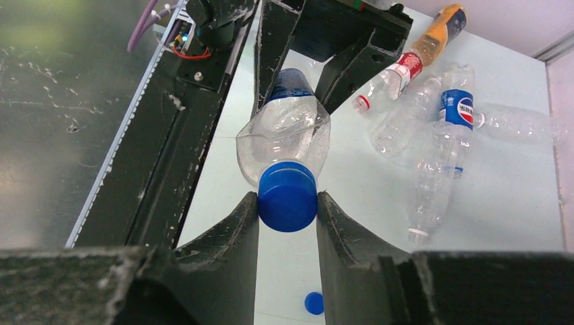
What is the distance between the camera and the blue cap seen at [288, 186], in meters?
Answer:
0.134
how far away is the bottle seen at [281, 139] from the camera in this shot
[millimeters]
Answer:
181
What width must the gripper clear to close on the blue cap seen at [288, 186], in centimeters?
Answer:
2.7
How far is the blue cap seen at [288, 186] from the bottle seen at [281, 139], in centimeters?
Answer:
5.3
